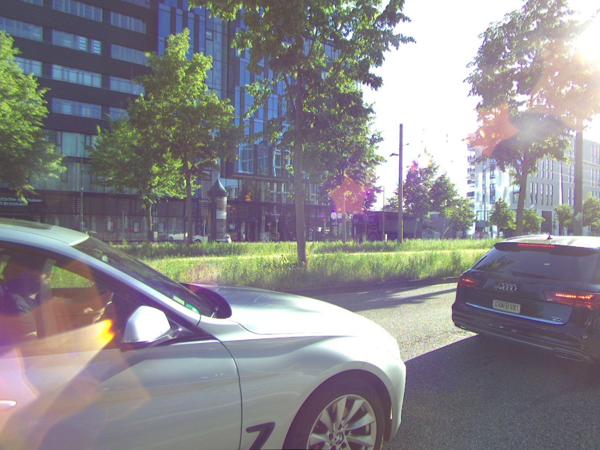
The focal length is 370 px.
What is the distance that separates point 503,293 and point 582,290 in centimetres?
73

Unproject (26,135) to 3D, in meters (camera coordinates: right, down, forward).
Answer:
(-18.68, -5.84, 24.92)

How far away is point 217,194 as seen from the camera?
29.3 meters

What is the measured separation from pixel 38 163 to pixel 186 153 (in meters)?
16.9

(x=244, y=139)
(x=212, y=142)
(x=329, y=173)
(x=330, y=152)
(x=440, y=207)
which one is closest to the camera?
(x=244, y=139)

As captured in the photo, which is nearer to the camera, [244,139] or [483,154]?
[244,139]

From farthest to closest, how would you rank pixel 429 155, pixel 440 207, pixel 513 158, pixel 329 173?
pixel 429 155
pixel 440 207
pixel 329 173
pixel 513 158

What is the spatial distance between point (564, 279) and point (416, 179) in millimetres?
41147

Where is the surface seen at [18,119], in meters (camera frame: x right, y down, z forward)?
(-17.49, -6.30, 22.78)

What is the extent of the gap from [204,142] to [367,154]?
10.2 meters

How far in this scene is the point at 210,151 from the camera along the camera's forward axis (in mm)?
19008

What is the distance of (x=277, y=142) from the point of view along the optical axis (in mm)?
8768

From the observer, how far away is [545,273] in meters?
4.08

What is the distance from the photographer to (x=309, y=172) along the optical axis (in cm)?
2238

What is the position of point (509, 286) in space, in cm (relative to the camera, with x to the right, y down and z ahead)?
(231, 65, 410)

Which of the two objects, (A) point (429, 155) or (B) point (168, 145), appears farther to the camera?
(A) point (429, 155)

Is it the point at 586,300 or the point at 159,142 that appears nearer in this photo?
the point at 586,300

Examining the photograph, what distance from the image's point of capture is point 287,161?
30.3 ft

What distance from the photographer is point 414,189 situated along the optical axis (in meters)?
43.0

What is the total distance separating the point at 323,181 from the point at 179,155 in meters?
8.73

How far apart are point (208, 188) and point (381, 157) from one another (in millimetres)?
13731

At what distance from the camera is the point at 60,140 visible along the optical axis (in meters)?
37.3

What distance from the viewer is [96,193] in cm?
3877
